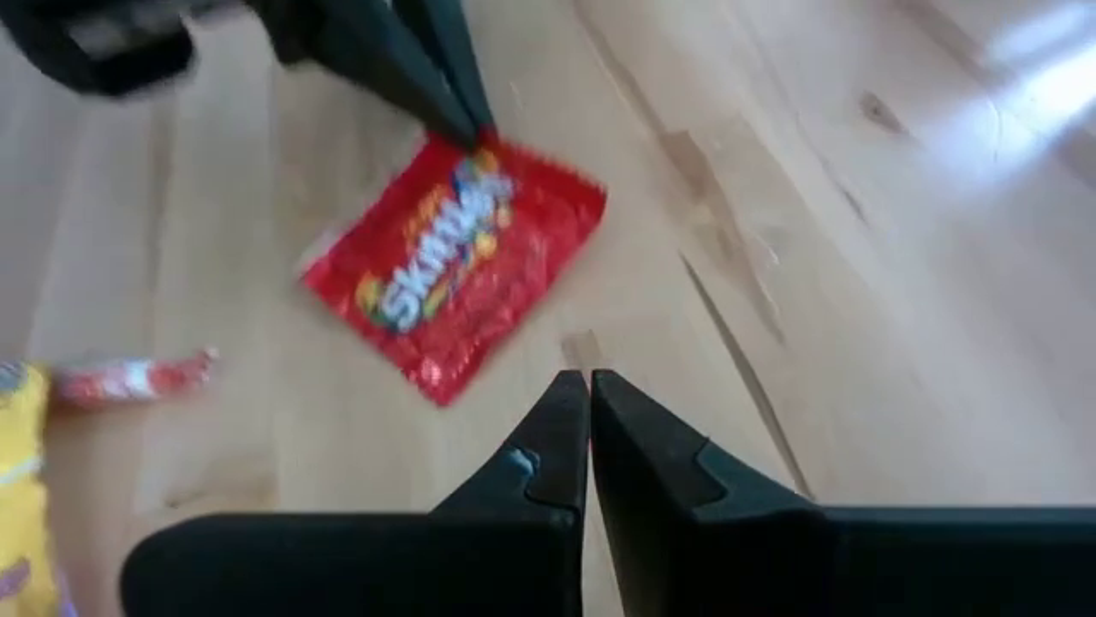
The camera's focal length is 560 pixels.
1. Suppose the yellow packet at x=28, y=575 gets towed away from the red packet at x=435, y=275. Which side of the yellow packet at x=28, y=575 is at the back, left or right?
right
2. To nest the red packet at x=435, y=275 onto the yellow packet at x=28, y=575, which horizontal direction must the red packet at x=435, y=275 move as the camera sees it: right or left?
left
